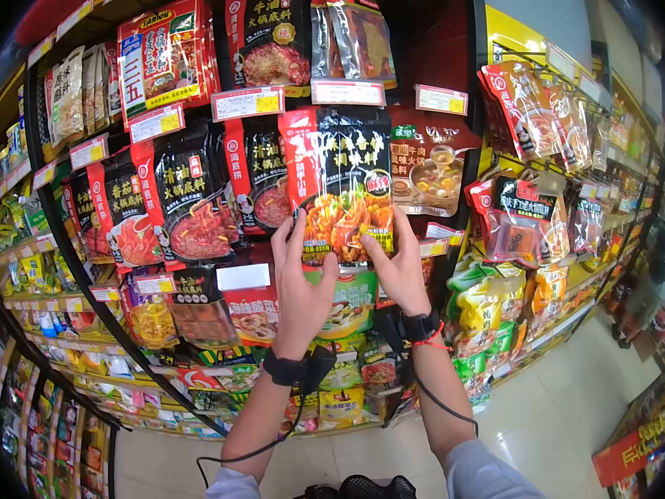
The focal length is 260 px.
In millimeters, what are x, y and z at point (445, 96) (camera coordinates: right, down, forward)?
(172, -236, 317)

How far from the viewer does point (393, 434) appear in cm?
106.5

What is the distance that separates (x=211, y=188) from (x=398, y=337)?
13.98 inches

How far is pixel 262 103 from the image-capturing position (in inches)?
11.35

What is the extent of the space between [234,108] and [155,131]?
118 millimetres

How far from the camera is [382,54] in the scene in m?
0.331

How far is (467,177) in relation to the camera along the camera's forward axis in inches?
16.83

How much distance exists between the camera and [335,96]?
29.2 cm

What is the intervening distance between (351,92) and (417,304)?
293mm

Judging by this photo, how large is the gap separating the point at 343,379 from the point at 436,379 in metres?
0.559

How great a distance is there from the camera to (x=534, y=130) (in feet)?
0.912

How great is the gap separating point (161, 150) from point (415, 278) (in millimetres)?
419

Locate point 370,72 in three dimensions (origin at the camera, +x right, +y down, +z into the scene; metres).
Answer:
(0.055, -0.263, 0.314)

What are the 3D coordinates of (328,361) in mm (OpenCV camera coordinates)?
(-6, 142, 306)

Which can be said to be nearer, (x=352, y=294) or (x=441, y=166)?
(x=441, y=166)

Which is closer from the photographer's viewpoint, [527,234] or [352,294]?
[527,234]

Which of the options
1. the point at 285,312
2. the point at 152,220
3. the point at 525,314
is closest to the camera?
the point at 285,312

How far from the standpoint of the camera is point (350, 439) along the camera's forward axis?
1.089 m

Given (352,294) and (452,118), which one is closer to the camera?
(452,118)

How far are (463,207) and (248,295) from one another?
482 mm

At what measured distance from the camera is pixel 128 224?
0.364 metres

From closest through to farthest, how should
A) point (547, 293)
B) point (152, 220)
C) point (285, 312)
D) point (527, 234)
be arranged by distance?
1. point (285, 312)
2. point (152, 220)
3. point (527, 234)
4. point (547, 293)

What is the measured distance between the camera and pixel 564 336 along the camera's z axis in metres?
1.132
